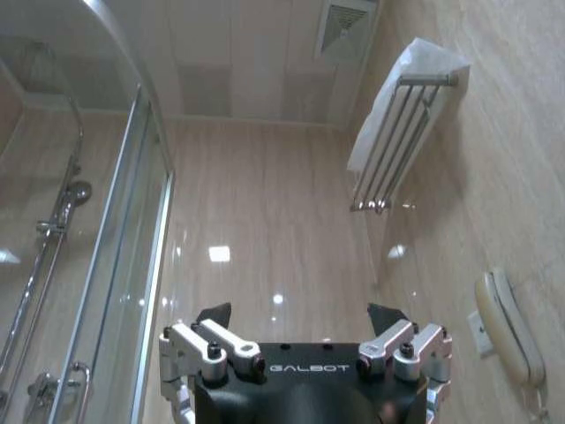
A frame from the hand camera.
Camera distance of the towel rack?
1079 millimetres
the camera and the surface at (128, 181) more than 1900 millimetres apart?
No
